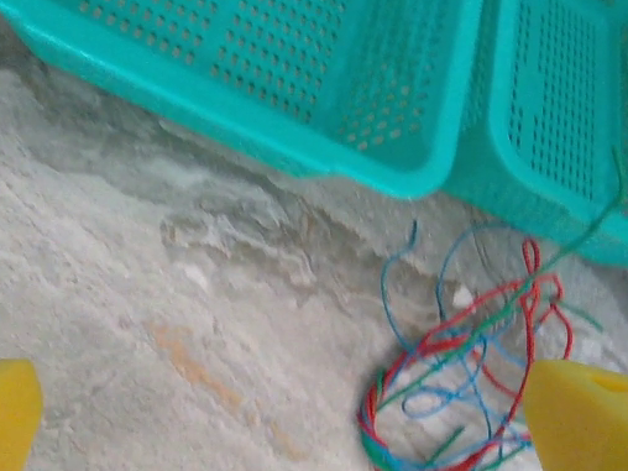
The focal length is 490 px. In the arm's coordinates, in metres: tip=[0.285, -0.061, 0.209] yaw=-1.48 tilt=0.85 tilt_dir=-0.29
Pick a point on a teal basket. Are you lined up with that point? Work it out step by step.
Teal basket: at (305, 36)
Where the gripper would land, going straight down: (144, 374)
Offset right in the picture: about 0.096 m
Offset up in the picture: about 0.237 m
Picture right, in the arm's axes = (cos(yaw), sin(yaw)) = (cos(-1.48), sin(-1.48)) = (0.091, -0.996)
Picture up, in the arm's axes = (-sin(yaw), cos(yaw)) = (0.996, 0.091)
Move = offset right * picture right + offset up * picture up = 0.096 * (0.091, -0.996) + 0.237 * (0.996, 0.091) = (0.245, -0.074) m
Target = tip + move = (0.285, -0.061) + (0.245, -0.074) = (0.530, -0.135) m
Length of the move = sqrt(0.245^2 + (-0.074)^2) = 0.256 m
Lined up (within 0.02 m)? 0.256 >= 0.02, so no
